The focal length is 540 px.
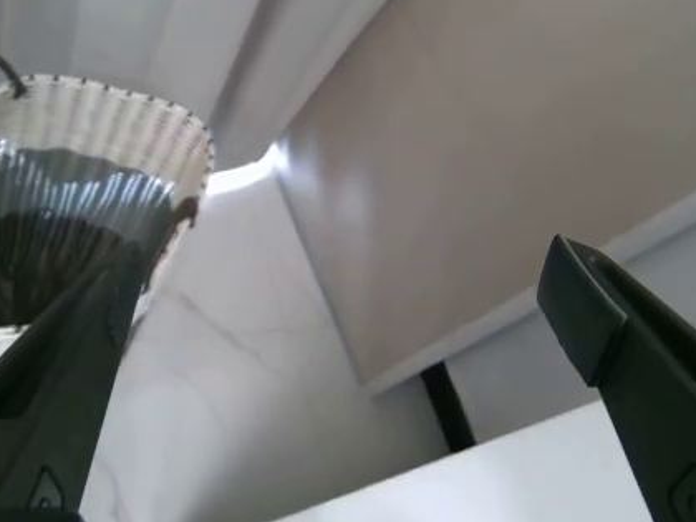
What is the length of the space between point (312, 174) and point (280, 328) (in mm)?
401

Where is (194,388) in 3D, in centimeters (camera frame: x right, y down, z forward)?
(-30.9, 25.7, 105.7)

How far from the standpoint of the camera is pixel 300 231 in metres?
1.405

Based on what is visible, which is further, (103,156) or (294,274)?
(294,274)

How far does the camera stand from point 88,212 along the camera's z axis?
0.938 metres

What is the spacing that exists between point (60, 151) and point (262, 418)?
0.653m

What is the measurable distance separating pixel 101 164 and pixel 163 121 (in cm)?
14.0

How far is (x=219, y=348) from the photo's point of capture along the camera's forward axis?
1129mm

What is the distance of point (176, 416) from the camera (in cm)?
100.9

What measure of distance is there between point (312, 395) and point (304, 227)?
431 millimetres

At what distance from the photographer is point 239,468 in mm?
1048

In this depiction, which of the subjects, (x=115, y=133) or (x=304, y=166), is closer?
(x=115, y=133)

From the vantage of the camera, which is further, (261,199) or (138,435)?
(261,199)

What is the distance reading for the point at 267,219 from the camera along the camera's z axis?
1355 millimetres

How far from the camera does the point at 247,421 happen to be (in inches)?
43.21

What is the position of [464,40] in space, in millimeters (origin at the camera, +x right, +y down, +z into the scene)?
(225, -428, 1062)

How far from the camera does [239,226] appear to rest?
1.294 m

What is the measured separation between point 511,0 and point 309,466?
0.997 meters

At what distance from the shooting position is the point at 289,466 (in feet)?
3.666

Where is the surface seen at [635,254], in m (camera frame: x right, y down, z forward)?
(0.462, -0.011, 0.901)

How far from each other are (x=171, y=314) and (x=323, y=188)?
1.612 ft
